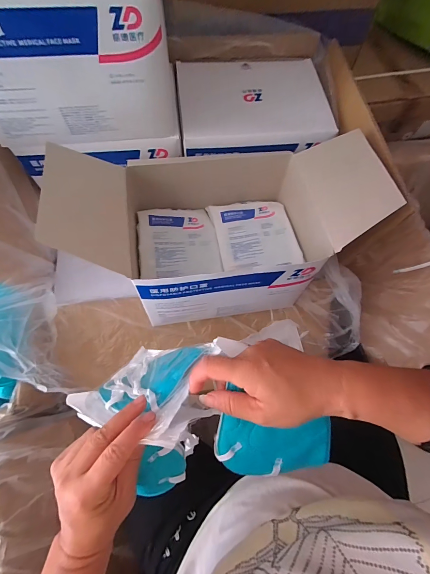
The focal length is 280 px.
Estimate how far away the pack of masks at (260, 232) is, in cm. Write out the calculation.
Edge pixels: (205, 208), (303, 262)
Actual span ~ 18.9 cm
Span in the image = sqrt((303 - 205)**2 + (262 - 208)**2) = 112 px
Distance from the camera = focal length * actual span / span in the image = 280 * 18.9 / 112 = 47.2 cm
